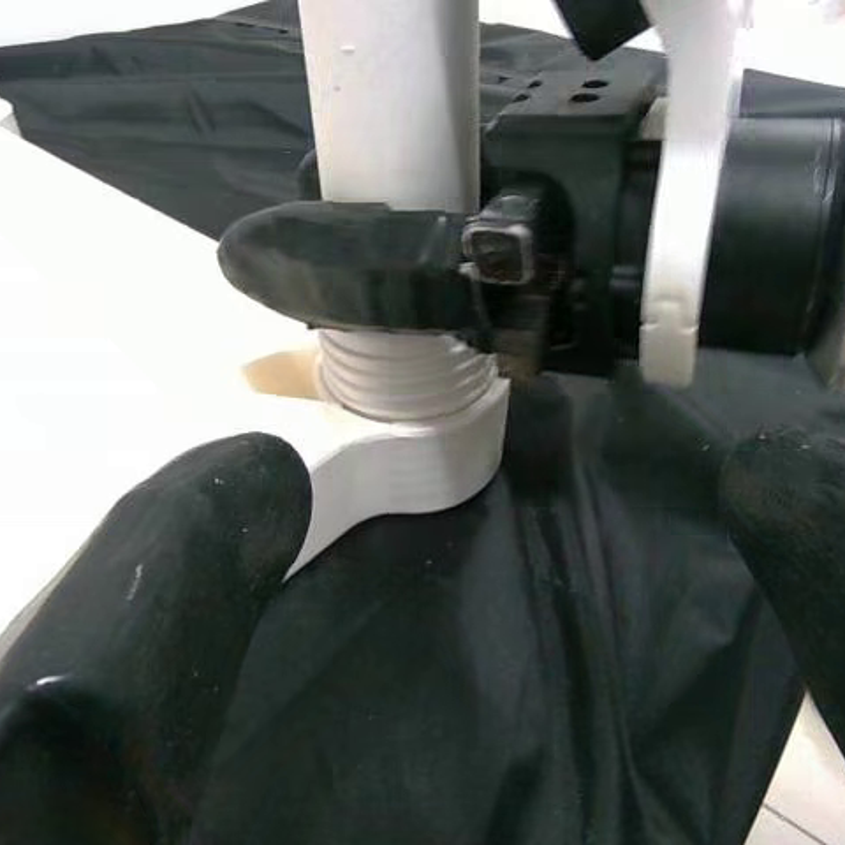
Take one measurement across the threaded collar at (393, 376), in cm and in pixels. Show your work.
Actual size ~ 5.2 cm
Endpoints: (315, 373), (500, 382)
Size in the image = sqrt((500 - 315)**2 + (382 - 373)**2) = 185 px
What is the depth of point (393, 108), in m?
0.139
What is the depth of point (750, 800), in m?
0.160
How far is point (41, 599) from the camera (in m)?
0.063
